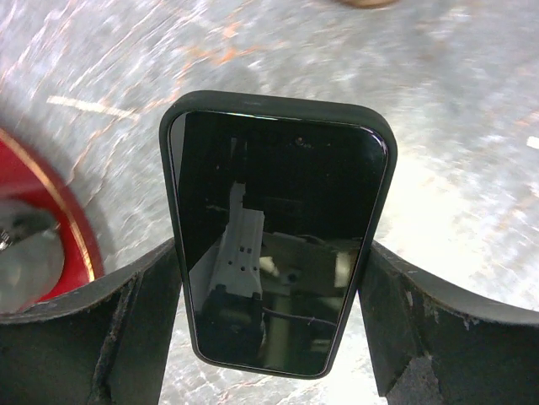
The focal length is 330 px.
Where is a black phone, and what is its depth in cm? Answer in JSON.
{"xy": [278, 181], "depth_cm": 10.8}
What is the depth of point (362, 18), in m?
0.214
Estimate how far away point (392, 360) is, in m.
0.101
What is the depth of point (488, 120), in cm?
21.9
